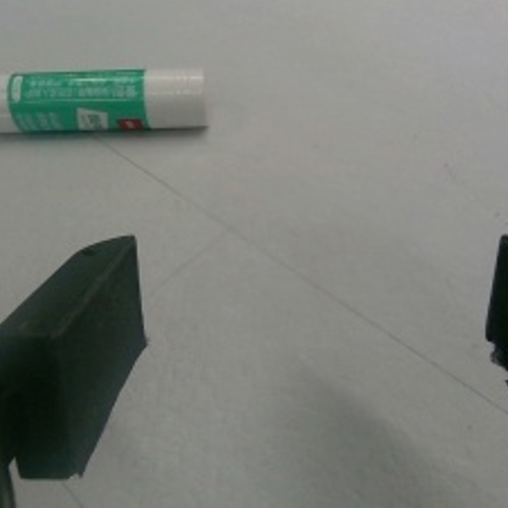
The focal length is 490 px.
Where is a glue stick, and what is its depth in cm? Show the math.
Pixel: (109, 100)
Endpoints: (90, 73), (91, 129)
Span in the image = √((91 - 90)² + (129 - 73)²) = 56 px
Real span ≈ 2.3 cm
Depth = focal length · real span / span in the image = 490 · 2.3 / 56 = 20.1 cm
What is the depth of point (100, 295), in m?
0.077
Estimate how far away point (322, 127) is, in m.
0.227
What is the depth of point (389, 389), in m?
0.144
